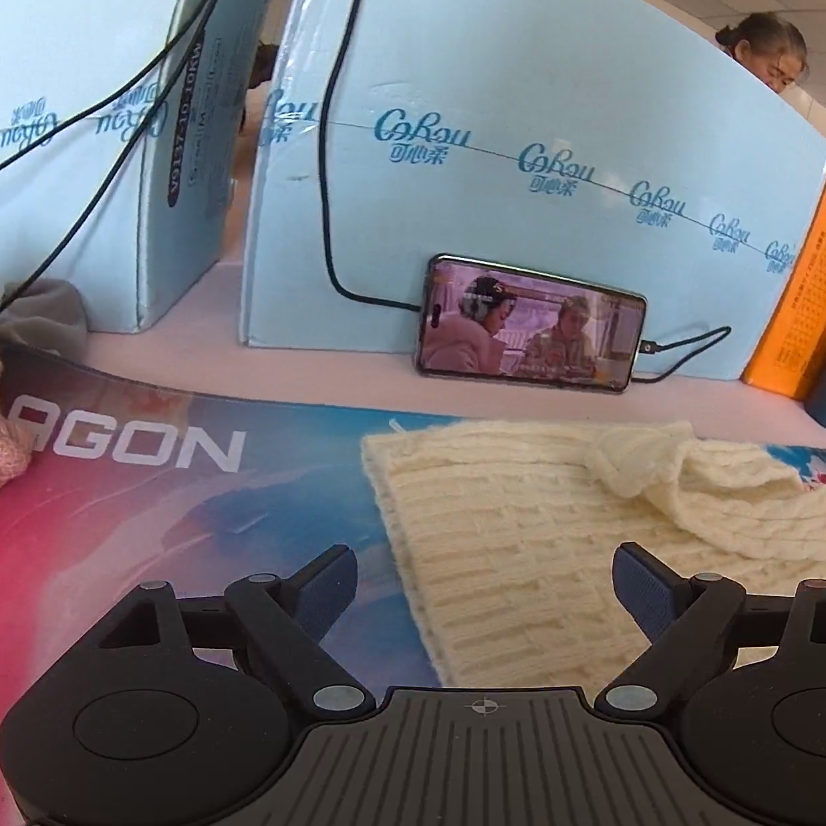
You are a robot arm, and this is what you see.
front-most of the phone, the printed desk mat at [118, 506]:
The printed desk mat.
the phone physical width:
0.074m.
range the printed desk mat to the phone at [529, 325]:
0.257m.
